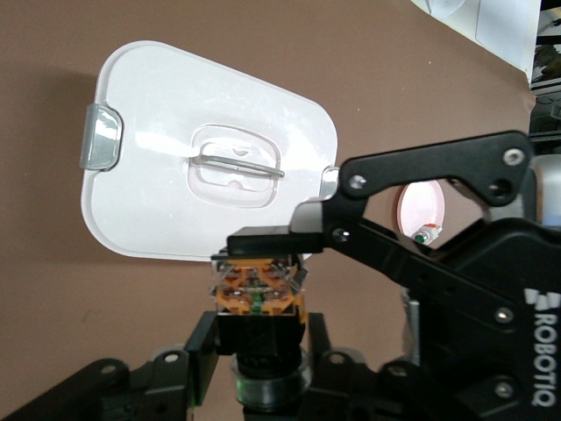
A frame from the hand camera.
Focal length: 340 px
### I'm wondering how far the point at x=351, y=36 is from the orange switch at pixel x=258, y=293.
73.0 cm

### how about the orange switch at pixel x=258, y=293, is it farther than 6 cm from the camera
Yep

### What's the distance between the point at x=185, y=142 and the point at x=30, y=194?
23.1 cm

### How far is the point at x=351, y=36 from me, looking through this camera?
71.9 cm

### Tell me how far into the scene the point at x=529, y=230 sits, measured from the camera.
10.6 cm

